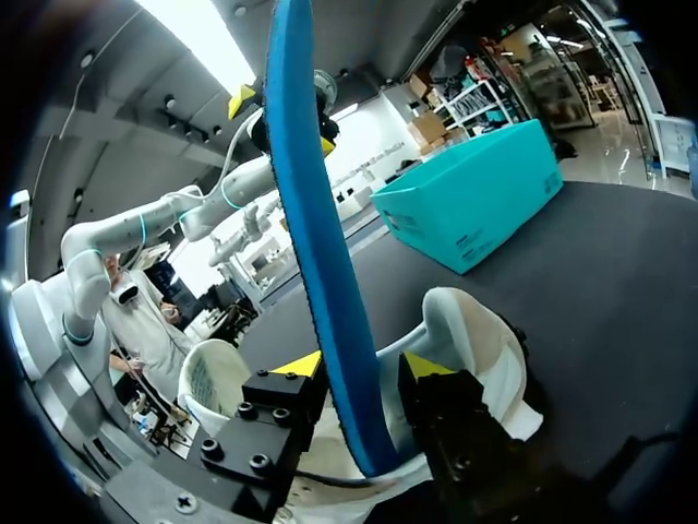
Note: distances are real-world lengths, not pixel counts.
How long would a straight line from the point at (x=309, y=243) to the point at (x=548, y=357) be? ~19.7 centimetres.
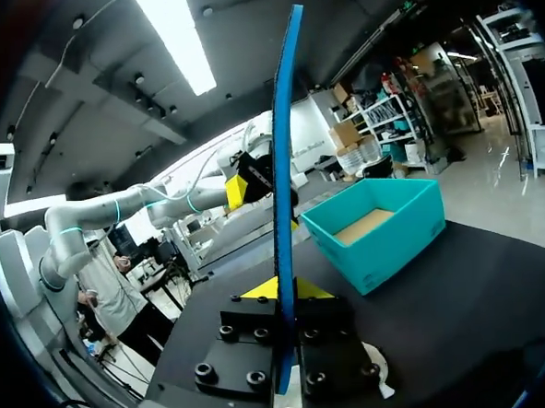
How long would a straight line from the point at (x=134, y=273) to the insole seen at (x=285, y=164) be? ~591.2 centimetres.
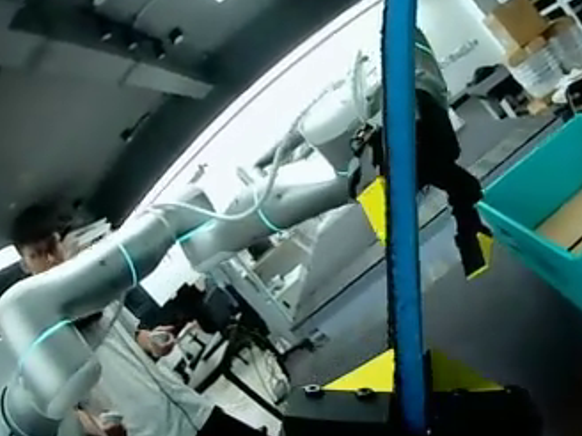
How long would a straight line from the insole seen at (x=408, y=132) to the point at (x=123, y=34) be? ~365.5 centimetres.
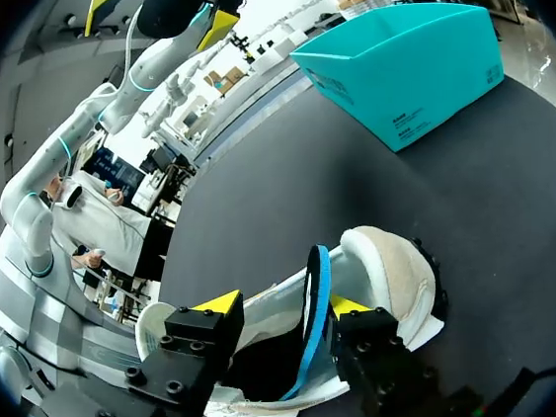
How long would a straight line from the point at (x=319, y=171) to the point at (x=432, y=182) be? ~17.7 centimetres.
